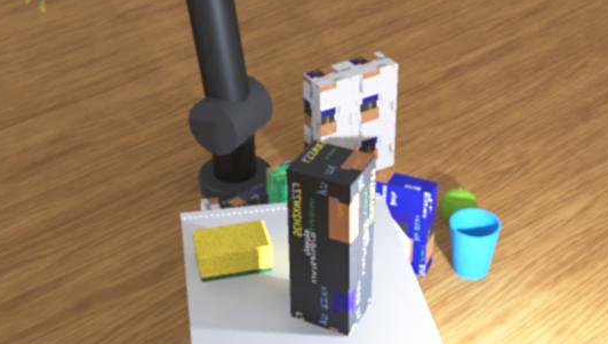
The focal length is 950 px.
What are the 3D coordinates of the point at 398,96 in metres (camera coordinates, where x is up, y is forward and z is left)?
(0.166, 2.108, -0.207)

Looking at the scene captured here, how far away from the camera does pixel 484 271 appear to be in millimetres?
1584

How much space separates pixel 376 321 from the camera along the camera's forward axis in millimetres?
1076

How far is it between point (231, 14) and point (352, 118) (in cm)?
30.9

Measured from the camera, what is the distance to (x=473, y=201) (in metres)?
1.69

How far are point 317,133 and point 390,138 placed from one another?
16.6 centimetres

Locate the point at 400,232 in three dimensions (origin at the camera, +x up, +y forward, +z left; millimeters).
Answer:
(-88, 1384, -139)

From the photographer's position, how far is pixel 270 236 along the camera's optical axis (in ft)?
3.97

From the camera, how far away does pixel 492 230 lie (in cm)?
158.4

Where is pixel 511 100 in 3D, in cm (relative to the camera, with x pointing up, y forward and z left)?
(15.6, 208.5, -44.7)

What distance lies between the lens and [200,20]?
160.7 cm

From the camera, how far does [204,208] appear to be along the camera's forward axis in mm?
1630

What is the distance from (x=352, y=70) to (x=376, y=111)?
0.323ft

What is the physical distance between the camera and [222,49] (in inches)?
64.23

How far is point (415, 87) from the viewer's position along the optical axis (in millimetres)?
2141

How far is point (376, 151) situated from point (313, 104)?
0.18 meters

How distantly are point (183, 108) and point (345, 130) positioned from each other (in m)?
0.47
